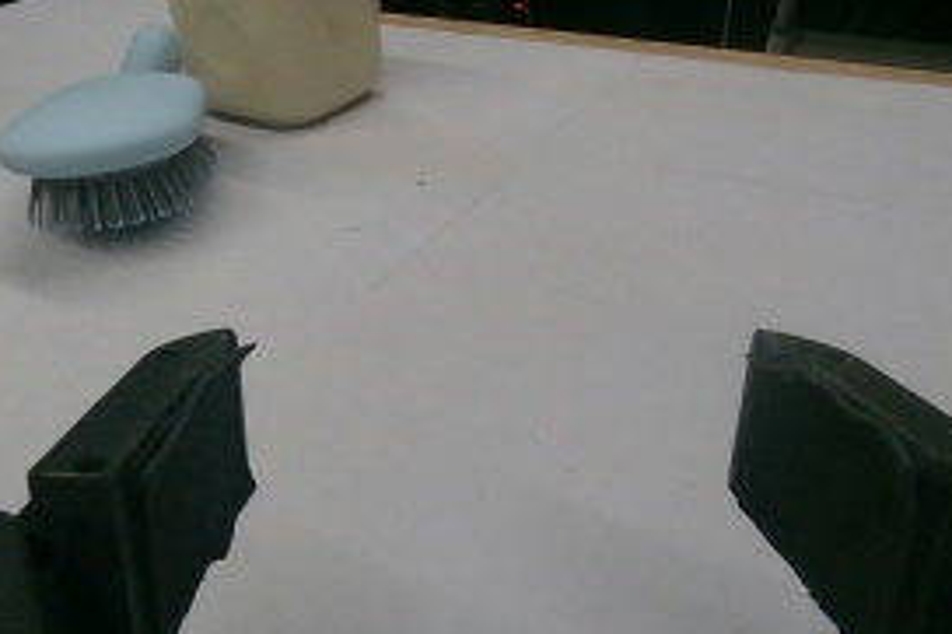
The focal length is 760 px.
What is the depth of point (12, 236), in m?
0.290
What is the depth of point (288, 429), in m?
0.198
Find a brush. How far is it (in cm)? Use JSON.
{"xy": [106, 145], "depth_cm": 24.8}
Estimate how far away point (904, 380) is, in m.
0.203
